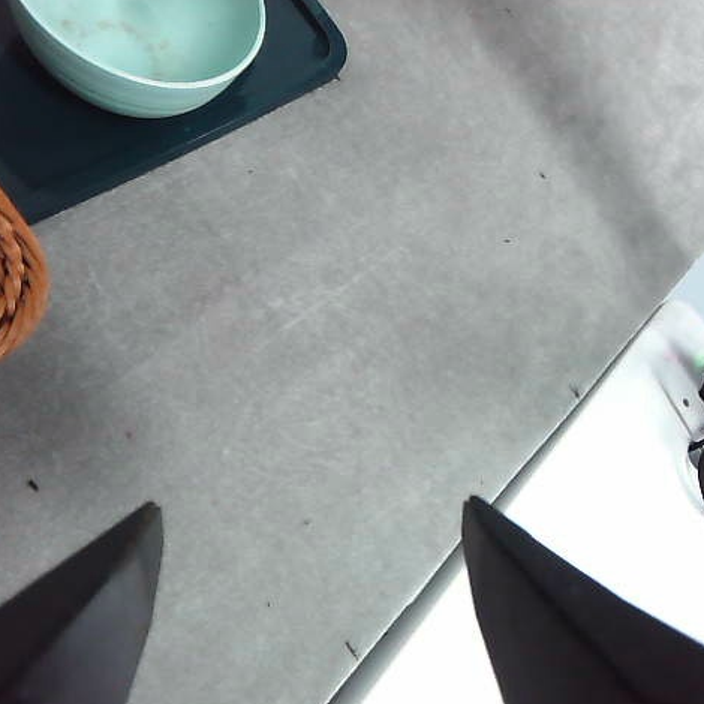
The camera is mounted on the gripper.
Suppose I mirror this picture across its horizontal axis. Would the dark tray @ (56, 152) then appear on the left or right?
left

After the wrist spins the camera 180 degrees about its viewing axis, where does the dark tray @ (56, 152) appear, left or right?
right

